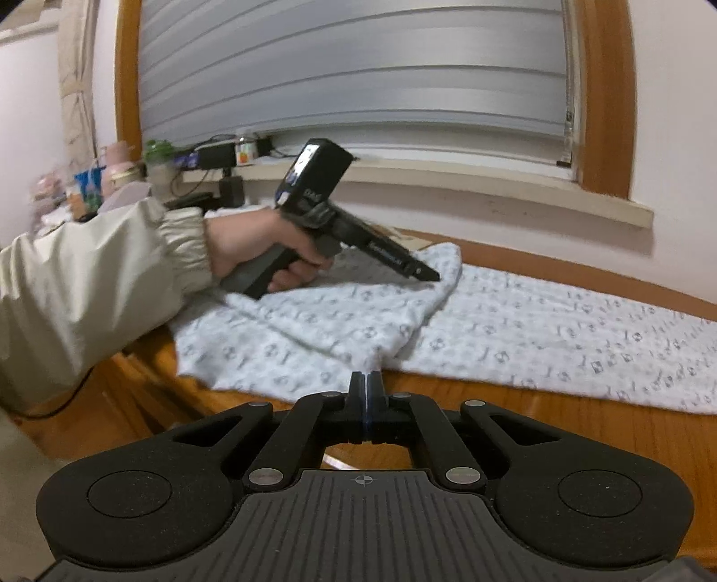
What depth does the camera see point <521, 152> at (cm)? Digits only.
46.7

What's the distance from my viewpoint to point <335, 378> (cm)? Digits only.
23.2

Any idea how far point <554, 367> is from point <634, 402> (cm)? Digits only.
7.8

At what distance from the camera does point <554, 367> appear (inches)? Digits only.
9.4

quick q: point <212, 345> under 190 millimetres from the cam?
No

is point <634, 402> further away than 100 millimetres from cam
Yes

